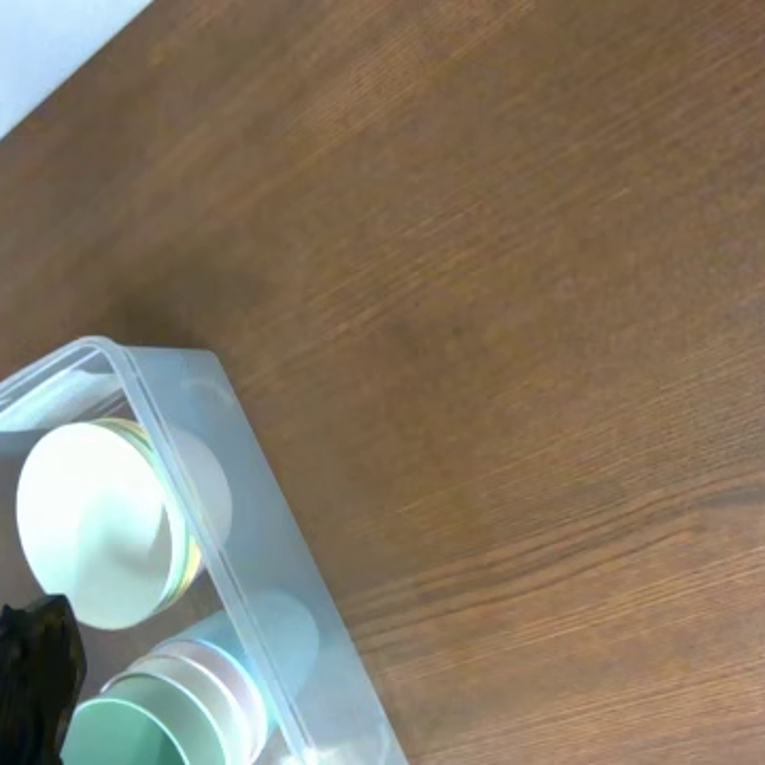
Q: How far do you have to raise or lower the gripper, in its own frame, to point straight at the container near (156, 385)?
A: Down by 8.1 cm
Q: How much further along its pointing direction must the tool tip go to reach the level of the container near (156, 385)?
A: 25.4 cm
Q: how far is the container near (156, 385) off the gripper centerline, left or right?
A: Left by 13.6 cm
